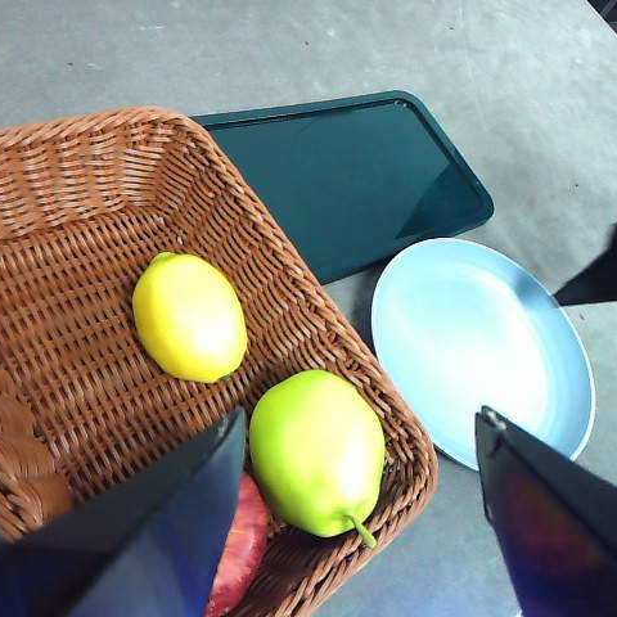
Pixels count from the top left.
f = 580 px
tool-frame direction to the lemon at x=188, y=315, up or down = down
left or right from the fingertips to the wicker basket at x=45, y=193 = left
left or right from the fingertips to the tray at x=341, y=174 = left
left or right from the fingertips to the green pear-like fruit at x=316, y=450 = left
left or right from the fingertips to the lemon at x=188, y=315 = left
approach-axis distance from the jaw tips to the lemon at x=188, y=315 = 16.7 centimeters
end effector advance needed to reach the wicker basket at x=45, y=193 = 23.0 centimeters
